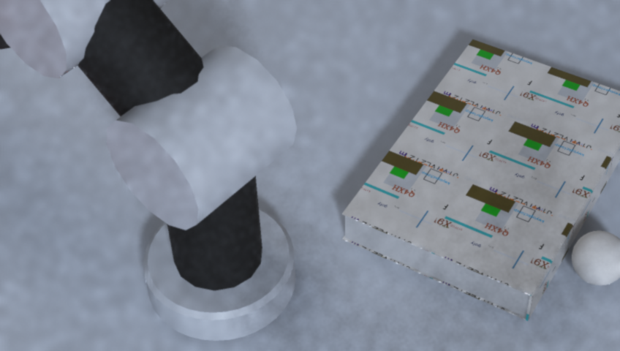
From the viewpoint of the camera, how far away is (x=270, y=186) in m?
1.02

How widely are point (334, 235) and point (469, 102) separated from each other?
0.17 m

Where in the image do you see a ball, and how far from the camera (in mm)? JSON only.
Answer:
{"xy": [597, 257], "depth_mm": 915}

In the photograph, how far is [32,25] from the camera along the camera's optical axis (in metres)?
0.80

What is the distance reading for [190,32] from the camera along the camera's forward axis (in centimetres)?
116.3

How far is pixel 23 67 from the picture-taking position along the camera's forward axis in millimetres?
1135

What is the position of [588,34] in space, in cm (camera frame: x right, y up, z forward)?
(26.7, 13.5, 114.4)

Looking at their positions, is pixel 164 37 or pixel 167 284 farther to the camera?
pixel 167 284

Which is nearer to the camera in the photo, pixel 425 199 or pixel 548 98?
pixel 425 199

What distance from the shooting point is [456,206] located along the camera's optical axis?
96.0cm

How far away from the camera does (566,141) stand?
3.297 ft

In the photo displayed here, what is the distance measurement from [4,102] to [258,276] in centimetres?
34.0

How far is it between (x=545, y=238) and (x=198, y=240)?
0.28 metres

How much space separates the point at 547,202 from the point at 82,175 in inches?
15.66

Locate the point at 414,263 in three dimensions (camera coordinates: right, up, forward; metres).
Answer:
(0.083, -0.071, 0.955)

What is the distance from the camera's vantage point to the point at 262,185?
1025 mm

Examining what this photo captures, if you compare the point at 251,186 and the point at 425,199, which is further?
the point at 425,199

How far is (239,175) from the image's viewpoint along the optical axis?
2.648 ft
